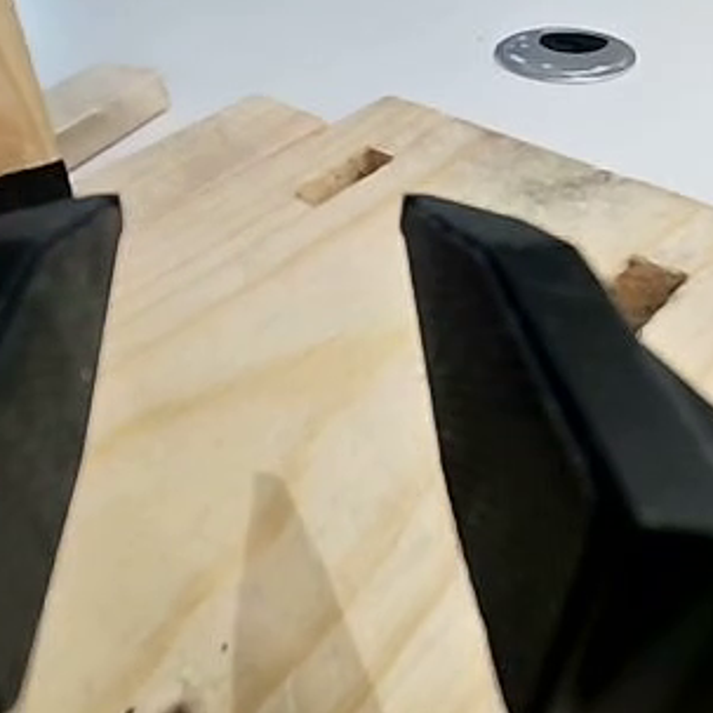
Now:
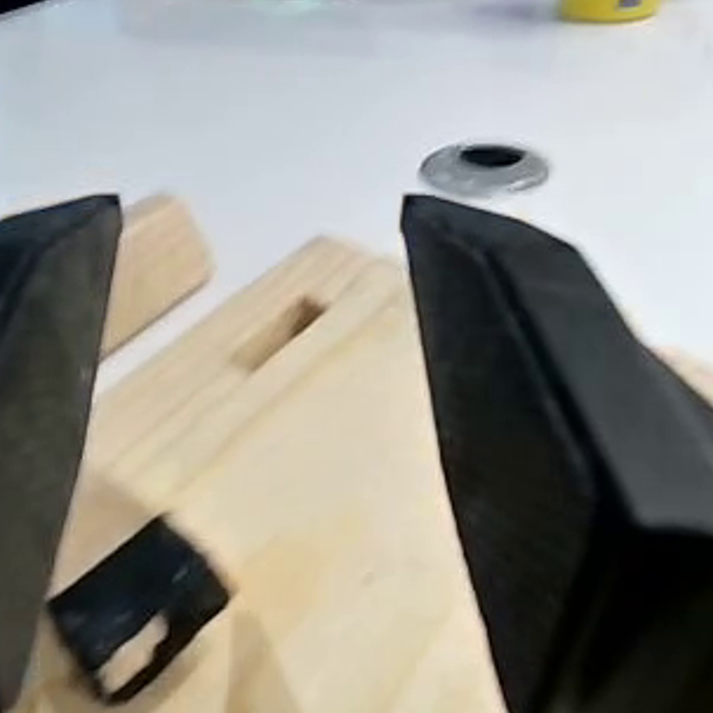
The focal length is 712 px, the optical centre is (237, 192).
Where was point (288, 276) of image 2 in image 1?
[356, 128]
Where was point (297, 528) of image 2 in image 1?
[354, 331]
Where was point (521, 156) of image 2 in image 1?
[603, 44]
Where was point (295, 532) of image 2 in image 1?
[352, 335]
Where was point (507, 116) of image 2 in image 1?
[592, 6]
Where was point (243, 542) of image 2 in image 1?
[302, 339]
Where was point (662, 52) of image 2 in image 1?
out of view
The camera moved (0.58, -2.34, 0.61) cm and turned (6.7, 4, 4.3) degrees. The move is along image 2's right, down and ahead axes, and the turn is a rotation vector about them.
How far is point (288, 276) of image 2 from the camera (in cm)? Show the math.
Same point in image 1: (356, 128)
Lens distortion: small
Without the rotation = (356, 128) rotated by (-6.7, -4, -4.3) degrees = (303, 205)
Shift in y = 205 − 276 = -71 px
Pixels from centre = 205 − 192 = 13 px
Depth = (focal length × move down − pixels from centre × move ahead) ÷ shift = (712 × (-2.34) − 13 × 0.61) ÷ (-71) = (-1666.08 − 7.93) ÷ (-71) = -1674.01 ÷ (-71) = 23.6 cm
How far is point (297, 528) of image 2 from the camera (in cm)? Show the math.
Same point in image 1: (354, 331)
Lens distortion: small
Without the rotation = (354, 331) rotated by (-6.7, -4, -4.3) degrees = (320, 410)
Shift in y = 410 − 528 = -118 px
Pixels from centre = 410 − 192 = 218 px
Depth = (focal length × move down − pixels from centre × move ahead) ÷ shift = (712 × (-2.34) − 218 × 0.61) ÷ (-118) = (-1666.08 − 132.98) ÷ (-118) = -1799.06 ÷ (-118) = 15.2 cm
